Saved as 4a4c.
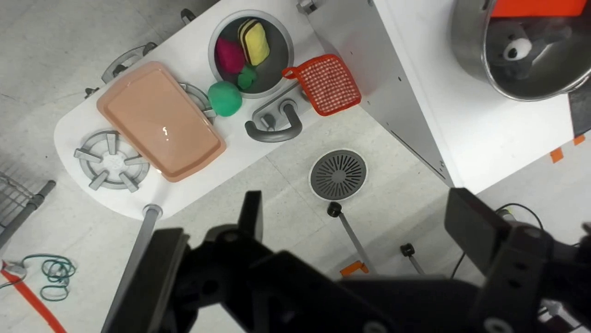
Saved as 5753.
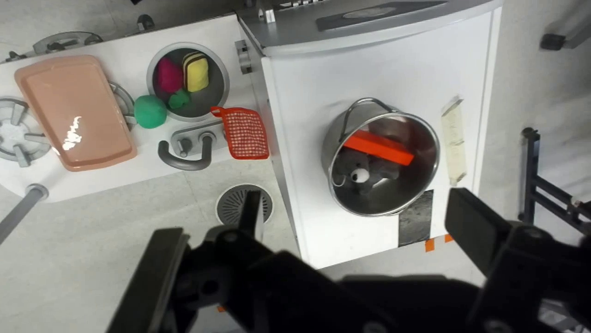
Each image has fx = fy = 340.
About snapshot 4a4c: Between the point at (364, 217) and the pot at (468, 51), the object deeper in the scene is the point at (364, 217).
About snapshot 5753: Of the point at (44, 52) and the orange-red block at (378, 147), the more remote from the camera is the point at (44, 52).
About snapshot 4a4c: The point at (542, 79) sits 11.6 in from the camera.
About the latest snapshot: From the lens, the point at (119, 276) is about 57.8 in away.
